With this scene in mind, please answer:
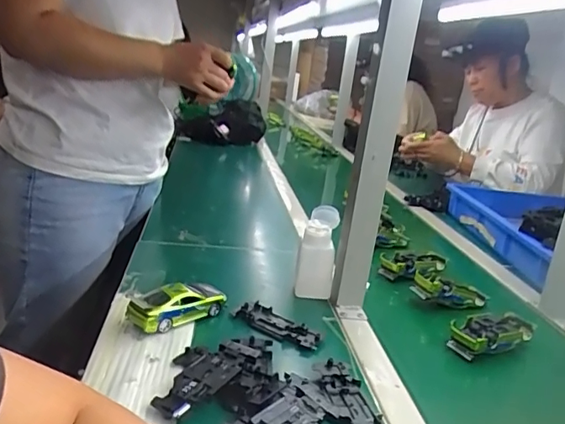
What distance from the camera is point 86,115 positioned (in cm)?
88.8

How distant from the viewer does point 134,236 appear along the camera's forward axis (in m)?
1.048

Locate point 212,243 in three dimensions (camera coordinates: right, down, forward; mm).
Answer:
(-125, 56, 910)

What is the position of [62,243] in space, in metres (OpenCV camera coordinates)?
(-0.388, 0.056, 0.902)

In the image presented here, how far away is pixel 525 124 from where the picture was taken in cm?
146.9

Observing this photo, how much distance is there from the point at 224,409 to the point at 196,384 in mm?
37

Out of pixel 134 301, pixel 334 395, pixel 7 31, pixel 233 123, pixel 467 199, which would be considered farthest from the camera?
pixel 233 123

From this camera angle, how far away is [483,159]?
148.7 centimetres

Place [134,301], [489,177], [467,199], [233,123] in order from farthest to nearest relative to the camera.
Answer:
[233,123] > [489,177] > [467,199] > [134,301]

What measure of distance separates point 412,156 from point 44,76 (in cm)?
102.2

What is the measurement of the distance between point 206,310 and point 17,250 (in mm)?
435

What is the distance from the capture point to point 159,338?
60.5cm

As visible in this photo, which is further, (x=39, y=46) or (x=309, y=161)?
(x=309, y=161)

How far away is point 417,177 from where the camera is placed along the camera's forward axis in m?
1.780

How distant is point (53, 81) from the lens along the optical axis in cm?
89.9

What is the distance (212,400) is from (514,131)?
1.316m

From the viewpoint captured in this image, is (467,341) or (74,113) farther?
(74,113)

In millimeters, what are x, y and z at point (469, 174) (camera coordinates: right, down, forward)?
(538, -108, 1472)

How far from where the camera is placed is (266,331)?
645mm

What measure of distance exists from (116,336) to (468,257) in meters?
0.711

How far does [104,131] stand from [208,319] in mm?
439

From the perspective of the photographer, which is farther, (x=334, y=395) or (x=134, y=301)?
(x=134, y=301)

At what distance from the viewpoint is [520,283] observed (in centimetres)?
90.1
